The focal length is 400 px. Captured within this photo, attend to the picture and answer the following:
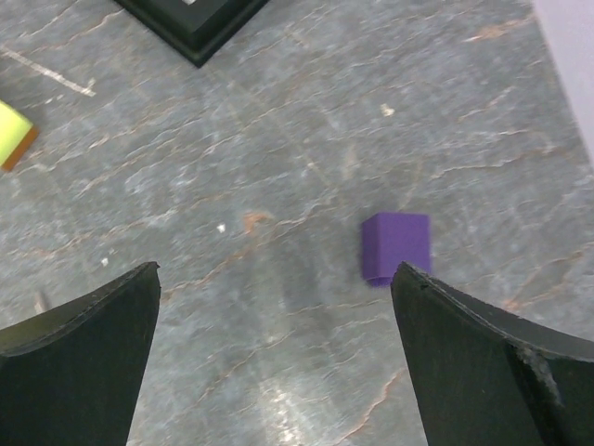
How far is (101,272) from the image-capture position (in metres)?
0.234

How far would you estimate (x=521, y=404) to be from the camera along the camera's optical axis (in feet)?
0.235

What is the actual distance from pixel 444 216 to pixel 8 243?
27.7 centimetres

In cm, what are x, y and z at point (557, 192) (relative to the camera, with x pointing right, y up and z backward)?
(19.0, 2.2, -29.9)

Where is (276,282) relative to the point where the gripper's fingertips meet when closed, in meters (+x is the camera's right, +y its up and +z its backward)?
(-0.005, -0.020, -0.102)

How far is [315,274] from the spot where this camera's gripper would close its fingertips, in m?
0.109

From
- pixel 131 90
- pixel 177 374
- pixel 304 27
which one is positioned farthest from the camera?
pixel 304 27

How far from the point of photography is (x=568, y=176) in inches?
11.95

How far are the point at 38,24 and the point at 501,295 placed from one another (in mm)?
361

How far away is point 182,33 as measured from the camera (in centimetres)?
25.8

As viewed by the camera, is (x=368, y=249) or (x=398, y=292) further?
(x=368, y=249)

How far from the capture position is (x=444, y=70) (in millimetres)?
305

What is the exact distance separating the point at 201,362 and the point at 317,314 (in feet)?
0.248

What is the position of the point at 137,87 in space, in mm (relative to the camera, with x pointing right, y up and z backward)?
(-106, 90, -262)

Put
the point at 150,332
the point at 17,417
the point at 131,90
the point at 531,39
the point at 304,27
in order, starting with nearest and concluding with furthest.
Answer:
the point at 17,417, the point at 150,332, the point at 131,90, the point at 304,27, the point at 531,39

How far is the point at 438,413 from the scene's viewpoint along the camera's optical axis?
0.108 m

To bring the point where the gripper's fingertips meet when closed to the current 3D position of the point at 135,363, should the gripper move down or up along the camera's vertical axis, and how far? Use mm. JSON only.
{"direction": "down", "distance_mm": 26}

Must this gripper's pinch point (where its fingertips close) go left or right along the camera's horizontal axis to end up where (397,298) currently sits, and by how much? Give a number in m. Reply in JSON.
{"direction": "right", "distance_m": 0.044}

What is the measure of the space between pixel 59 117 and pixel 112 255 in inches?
3.80

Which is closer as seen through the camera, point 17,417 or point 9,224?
point 17,417

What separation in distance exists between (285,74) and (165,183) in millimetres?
113

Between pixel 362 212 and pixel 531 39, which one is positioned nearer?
pixel 362 212

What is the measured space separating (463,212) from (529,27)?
0.171 metres

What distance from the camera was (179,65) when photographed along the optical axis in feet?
0.887

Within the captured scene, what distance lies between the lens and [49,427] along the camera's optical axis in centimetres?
7.5

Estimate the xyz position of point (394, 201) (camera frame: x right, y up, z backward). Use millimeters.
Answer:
(66, 15, -276)

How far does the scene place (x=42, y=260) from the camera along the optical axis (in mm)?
230
